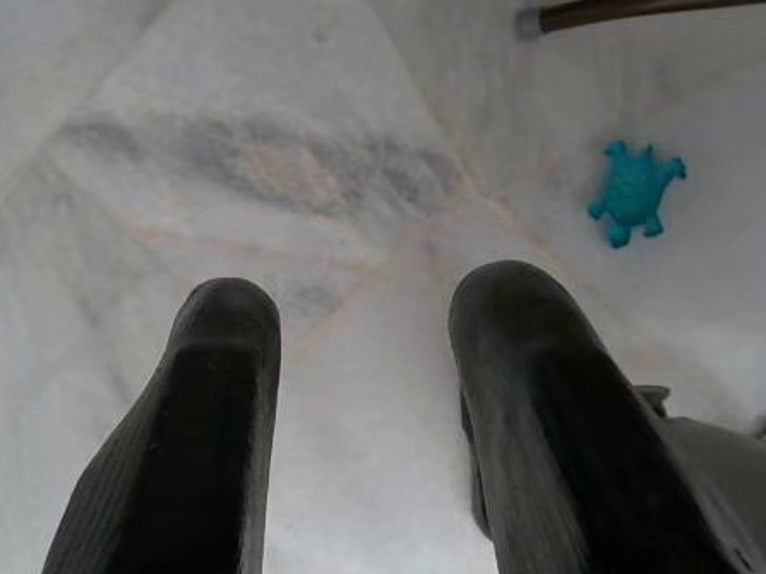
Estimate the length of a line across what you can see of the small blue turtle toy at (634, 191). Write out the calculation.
Physical size ≈ 8.9 cm
Endpoints: (612, 244), (652, 150)
Size in pixels = √((652 − 612)² + (244 − 150)²) = 102 px
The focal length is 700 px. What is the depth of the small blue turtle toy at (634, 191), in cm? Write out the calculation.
Depth = focal length × physical size ÷ size in pixels = 700 × 8.9 ÷ 102 = 61.1 cm
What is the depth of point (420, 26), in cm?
63.8
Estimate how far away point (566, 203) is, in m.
0.62
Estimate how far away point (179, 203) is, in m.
0.66
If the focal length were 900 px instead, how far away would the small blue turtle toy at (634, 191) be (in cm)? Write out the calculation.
Depth = focal length × physical size ÷ size in pixels = 900 × 8.9 ÷ 102 = 78.5 cm
